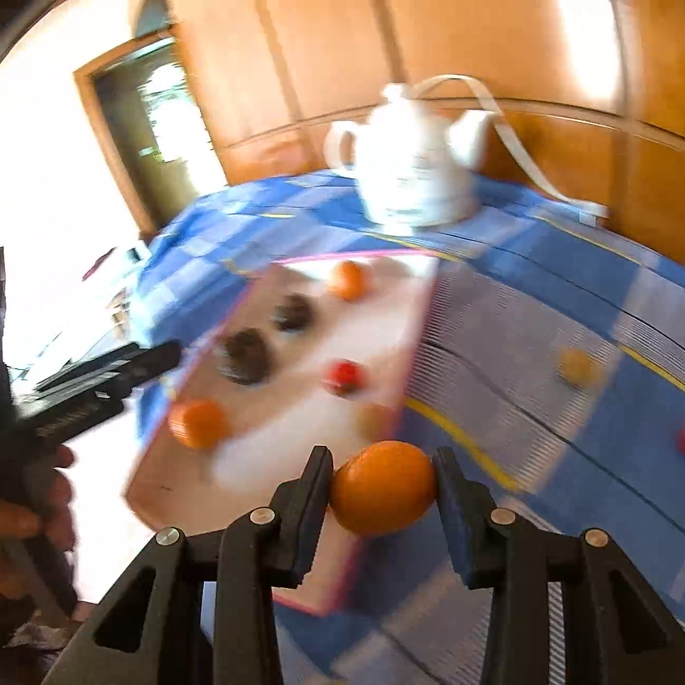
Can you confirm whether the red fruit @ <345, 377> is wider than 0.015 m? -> yep
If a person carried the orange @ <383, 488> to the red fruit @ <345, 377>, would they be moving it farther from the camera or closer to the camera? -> farther
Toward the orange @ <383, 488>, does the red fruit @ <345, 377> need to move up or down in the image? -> down
